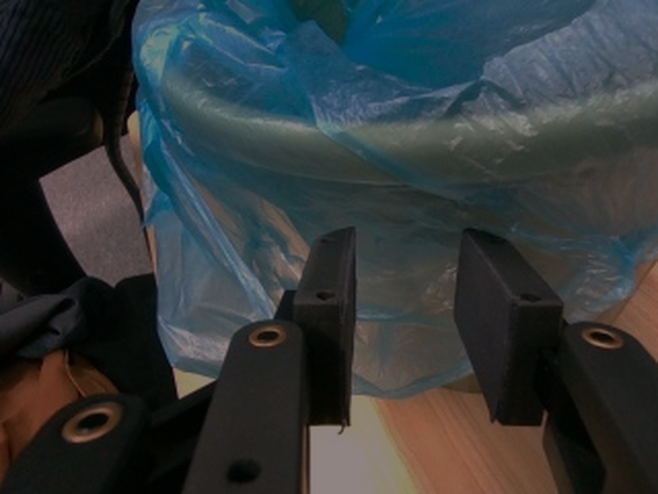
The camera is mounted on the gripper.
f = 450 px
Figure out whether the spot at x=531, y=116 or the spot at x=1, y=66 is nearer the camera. spot at x=531, y=116
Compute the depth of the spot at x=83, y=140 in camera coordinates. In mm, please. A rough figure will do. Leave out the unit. 402
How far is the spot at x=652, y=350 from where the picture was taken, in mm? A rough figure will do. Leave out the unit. 224
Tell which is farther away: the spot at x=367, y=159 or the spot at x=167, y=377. spot at x=167, y=377
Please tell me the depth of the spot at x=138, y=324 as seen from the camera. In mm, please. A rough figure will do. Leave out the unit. 371
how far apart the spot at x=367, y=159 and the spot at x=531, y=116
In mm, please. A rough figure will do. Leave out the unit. 36
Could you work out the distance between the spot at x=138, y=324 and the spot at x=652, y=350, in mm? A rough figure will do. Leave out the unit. 357
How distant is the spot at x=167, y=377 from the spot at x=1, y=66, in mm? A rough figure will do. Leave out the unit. 234
